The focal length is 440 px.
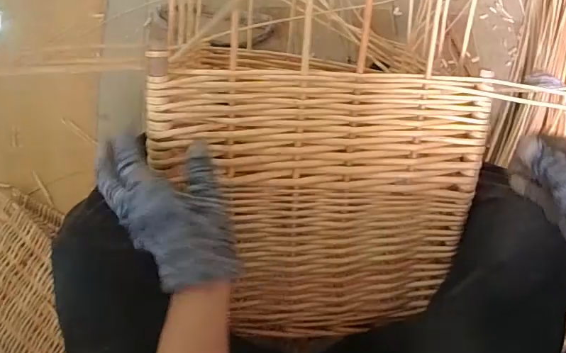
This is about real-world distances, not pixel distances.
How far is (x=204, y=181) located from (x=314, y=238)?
13.7cm

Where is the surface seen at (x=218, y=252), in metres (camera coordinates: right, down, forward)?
(-0.047, 0.056, 0.315)

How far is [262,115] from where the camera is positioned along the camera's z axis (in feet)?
1.223

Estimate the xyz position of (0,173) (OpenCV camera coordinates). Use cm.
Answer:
(-53.8, 0.2, 70.3)

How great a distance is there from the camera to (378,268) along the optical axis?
17.23 inches

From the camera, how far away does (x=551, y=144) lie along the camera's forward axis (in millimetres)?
312

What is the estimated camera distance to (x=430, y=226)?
429mm

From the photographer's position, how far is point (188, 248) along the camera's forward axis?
30.2 cm

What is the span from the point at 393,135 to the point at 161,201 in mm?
212

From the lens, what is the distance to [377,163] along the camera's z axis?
0.399 m

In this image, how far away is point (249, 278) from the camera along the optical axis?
42.9 centimetres

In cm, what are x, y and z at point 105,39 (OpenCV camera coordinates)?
(-35.0, -26.0, 77.1)

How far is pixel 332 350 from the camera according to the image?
19.72 inches

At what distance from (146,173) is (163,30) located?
55.7cm

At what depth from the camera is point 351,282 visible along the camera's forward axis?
439 millimetres

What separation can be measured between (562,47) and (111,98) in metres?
0.906
